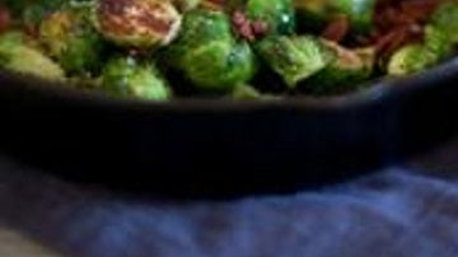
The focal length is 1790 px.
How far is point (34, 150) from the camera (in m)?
0.585
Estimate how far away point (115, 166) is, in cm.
57.6
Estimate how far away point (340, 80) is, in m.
0.618
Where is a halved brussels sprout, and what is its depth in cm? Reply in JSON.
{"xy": [135, 17], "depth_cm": 59.6}
